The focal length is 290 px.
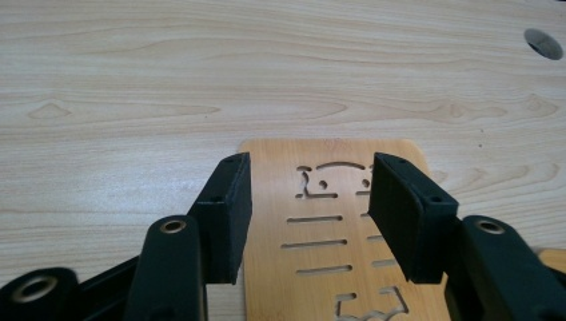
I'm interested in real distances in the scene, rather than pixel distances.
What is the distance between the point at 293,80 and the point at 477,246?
19.0 cm

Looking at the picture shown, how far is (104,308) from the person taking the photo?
6.0cm

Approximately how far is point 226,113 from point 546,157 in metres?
0.277

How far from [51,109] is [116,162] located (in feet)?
0.184

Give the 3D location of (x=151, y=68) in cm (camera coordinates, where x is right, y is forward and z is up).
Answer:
(-9.5, 20.7, 6.6)

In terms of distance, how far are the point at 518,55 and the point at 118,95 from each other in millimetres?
391

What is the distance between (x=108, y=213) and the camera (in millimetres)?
160

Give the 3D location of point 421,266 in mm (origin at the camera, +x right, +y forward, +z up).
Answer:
(37, 78, -28)

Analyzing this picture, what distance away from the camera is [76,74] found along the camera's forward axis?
19.3 cm

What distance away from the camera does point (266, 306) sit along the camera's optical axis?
154mm

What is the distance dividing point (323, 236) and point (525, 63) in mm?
307

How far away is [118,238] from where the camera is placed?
0.156 metres

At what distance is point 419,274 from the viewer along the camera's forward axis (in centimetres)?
7.8

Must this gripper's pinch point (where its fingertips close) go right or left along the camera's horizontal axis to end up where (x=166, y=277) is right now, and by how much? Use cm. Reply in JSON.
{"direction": "left", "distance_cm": 3.2}

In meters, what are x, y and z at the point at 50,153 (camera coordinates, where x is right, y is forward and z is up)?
(-0.136, 0.168, 0.005)

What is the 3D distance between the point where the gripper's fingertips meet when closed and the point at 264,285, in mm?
79

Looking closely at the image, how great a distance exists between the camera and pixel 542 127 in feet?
0.879

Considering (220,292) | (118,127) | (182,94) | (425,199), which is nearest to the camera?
(425,199)

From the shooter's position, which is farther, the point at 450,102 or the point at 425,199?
the point at 450,102

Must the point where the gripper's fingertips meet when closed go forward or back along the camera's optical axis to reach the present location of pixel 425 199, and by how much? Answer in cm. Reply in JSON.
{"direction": "back", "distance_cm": 4.0}

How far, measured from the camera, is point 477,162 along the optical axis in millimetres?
233

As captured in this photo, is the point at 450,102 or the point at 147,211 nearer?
the point at 147,211

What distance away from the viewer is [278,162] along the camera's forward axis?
0.194 meters

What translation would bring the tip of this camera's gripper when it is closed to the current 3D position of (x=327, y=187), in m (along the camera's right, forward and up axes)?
(0.020, 0.080, -0.010)

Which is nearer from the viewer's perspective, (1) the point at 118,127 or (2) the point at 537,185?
(1) the point at 118,127

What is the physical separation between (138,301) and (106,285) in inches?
0.78

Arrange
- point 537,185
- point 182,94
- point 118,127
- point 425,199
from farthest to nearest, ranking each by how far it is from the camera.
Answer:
point 537,185 > point 182,94 > point 118,127 > point 425,199
